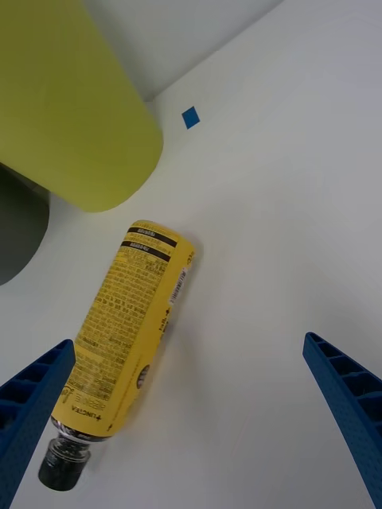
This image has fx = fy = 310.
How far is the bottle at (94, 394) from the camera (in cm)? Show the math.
True size ≈ 20.4 cm
Edge pixels: (55, 489), (164, 228)
Size in pixels = √((164 − 55)² + (489 − 228)²) = 283 px
Distance = focal length × true size ÷ size in pixels = 310 × 20.4 ÷ 283 = 22.3 cm
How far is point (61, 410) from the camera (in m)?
0.218
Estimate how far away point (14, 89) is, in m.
0.254
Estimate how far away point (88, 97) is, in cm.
29.7
